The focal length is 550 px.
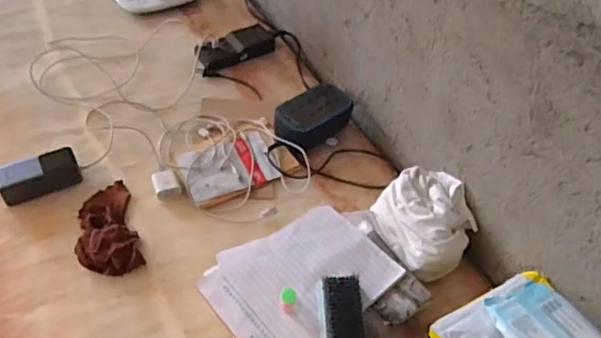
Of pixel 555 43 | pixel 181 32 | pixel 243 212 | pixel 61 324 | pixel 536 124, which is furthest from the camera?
pixel 181 32

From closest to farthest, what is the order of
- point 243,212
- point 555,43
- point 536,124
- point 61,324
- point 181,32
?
point 555,43, point 536,124, point 61,324, point 243,212, point 181,32

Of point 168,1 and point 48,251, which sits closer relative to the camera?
point 48,251

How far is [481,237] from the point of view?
890 mm

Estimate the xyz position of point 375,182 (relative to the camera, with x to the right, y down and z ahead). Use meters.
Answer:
(0.137, 0.024, 1.001)

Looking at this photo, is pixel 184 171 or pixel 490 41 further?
pixel 184 171

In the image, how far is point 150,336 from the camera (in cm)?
79.6

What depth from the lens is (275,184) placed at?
98.5 cm

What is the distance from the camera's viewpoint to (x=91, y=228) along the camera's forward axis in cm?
87.3

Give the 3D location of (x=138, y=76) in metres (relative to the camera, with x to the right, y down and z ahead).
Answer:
(-0.337, -0.192, 1.145)

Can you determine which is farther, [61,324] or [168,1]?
[168,1]

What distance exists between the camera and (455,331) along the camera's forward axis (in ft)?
2.368

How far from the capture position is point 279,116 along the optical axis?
1.028 metres

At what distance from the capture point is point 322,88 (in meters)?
1.065

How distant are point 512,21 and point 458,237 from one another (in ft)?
1.127

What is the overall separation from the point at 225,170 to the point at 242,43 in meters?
0.339

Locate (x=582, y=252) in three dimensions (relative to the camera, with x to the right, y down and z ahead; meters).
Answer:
(0.368, 0.109, 0.717)

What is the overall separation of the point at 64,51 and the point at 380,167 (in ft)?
2.310

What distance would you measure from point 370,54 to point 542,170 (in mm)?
398

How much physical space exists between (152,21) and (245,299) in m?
0.768

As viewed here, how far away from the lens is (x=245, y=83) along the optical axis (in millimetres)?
1176

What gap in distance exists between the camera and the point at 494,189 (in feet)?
2.738

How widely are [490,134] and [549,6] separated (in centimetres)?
21.5
